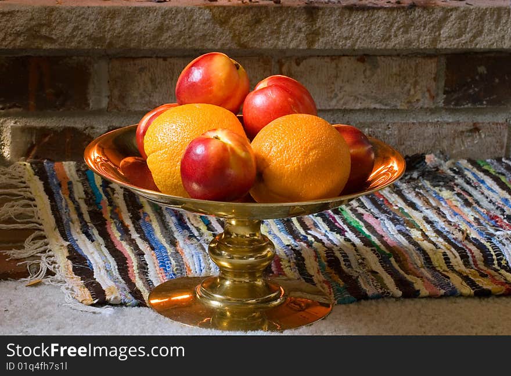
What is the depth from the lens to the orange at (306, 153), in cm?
145.1
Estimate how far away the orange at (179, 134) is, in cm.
147.1
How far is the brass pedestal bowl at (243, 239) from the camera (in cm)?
153.6
